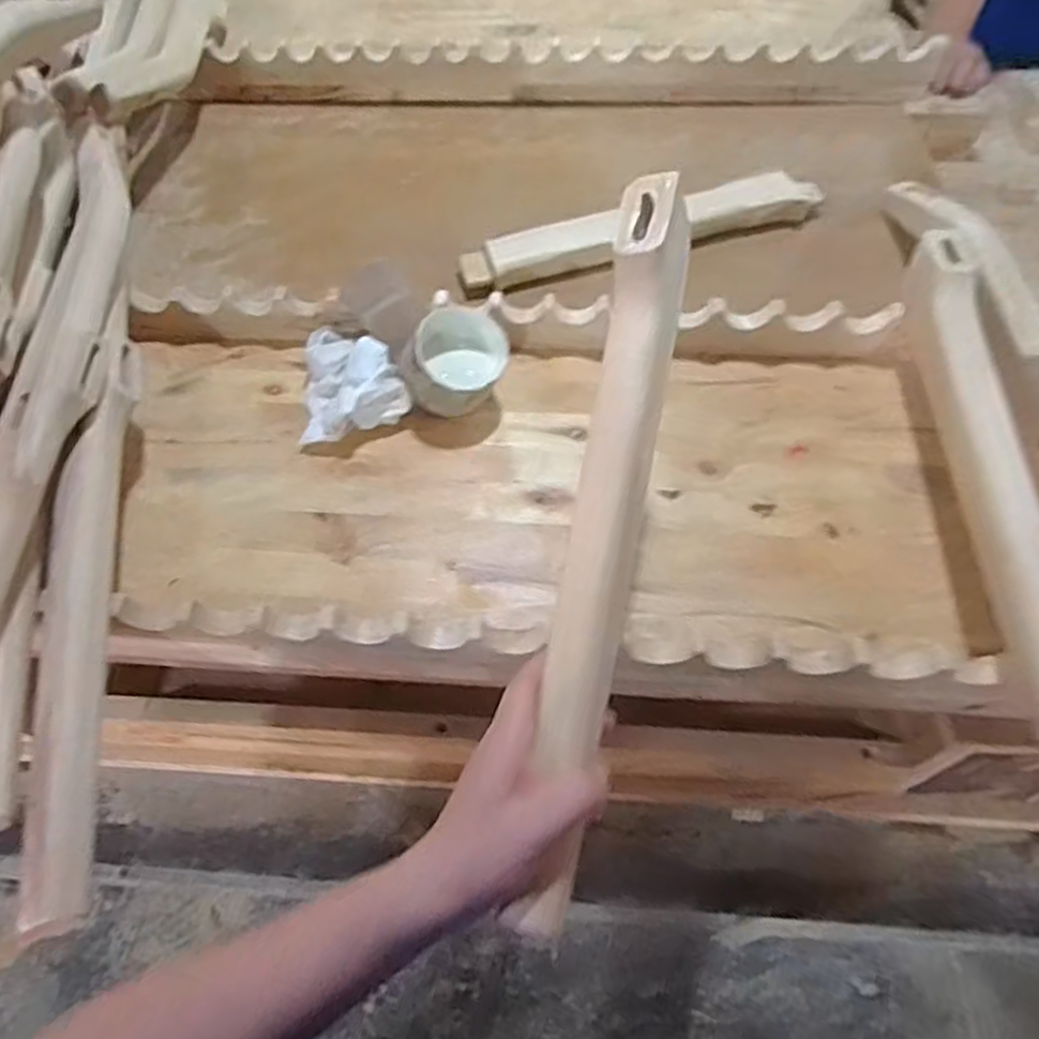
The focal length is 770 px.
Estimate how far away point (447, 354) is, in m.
0.630
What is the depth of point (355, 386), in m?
0.672
